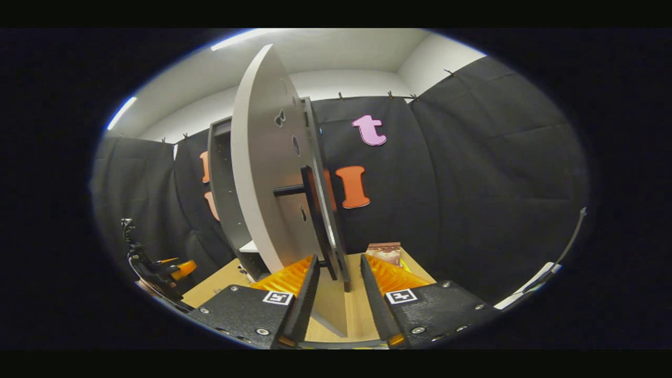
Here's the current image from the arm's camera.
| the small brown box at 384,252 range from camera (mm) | 697 |
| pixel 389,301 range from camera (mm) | 65 |
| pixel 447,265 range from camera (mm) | 899 |
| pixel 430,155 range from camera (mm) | 902 |
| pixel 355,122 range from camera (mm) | 930 |
